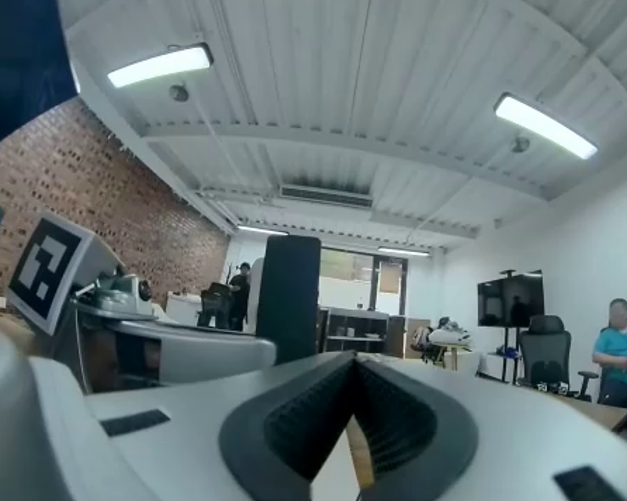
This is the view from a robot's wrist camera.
> How far away from the viewer does the spot at pixel x=280, y=230 sit? Tell me briefly.
About 4.82 meters from the camera.
> I'd like to know how much farther the spot at pixel x=370, y=276 is than the spot at pixel x=537, y=201 from where the camera is. Tell me briefly.
Looks like 2.27 meters.
> Which is the more distant of the spot at pixel x=349, y=104 and the spot at pixel x=220, y=214? Tell me briefly.
That's the spot at pixel x=220, y=214.
> I want the one farther from the camera, the spot at pixel x=506, y=351 or the spot at pixel x=551, y=251. Tell me briefly.
The spot at pixel x=506, y=351 is the farther one.
